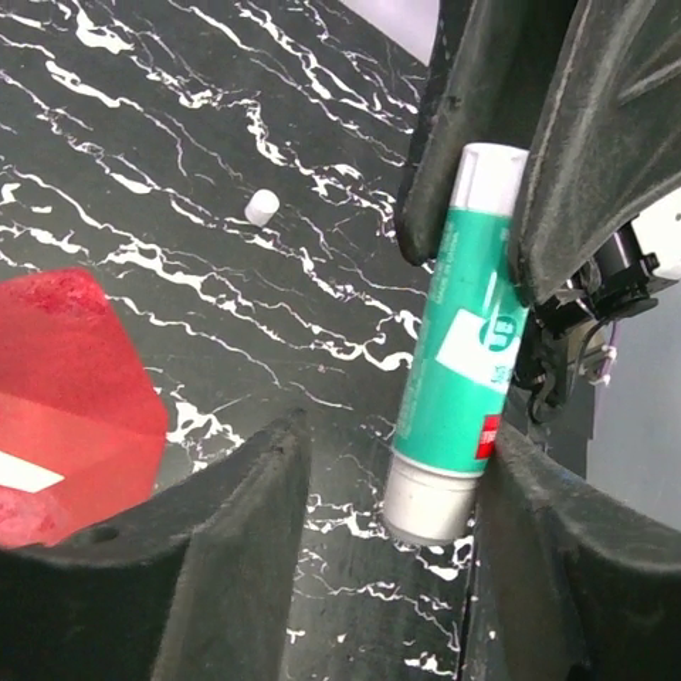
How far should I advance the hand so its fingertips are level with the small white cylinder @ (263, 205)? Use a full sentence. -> In the pointing direction, the distance still to close between the jaws and the small white cylinder @ (263, 205) is 30.1 cm.
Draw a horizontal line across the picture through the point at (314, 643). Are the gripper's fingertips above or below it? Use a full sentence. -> In the picture, the gripper's fingertips are above the point at (314, 643).
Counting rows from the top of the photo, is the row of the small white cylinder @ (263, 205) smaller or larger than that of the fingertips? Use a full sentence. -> The row number is smaller for the small white cylinder @ (263, 205).
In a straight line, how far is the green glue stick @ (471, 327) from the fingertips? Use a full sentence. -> The distance from the fingertips to the green glue stick @ (471, 327) is 4.9 cm.
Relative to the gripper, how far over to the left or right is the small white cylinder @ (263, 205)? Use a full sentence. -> For the fingers to line up with the small white cylinder @ (263, 205), the hand should shift 10.3 cm to the left.
